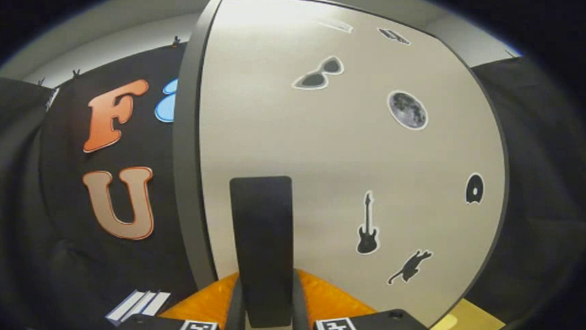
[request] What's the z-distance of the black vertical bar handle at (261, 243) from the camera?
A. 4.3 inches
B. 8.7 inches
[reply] A.
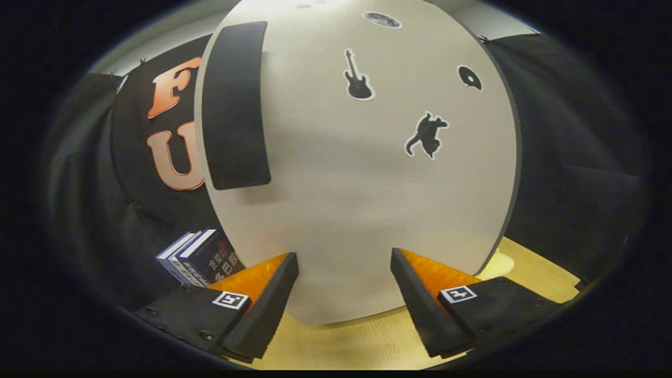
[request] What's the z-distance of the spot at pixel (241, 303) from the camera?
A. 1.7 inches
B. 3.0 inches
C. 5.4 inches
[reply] B.
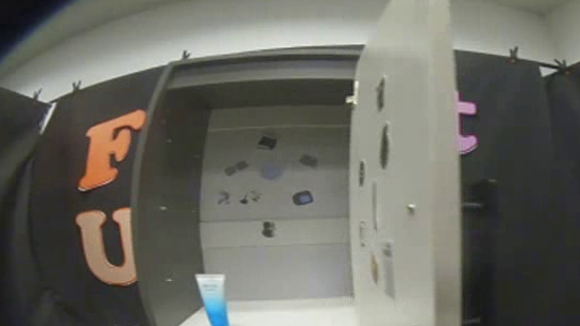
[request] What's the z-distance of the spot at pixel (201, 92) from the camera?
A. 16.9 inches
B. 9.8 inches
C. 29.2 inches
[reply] C.
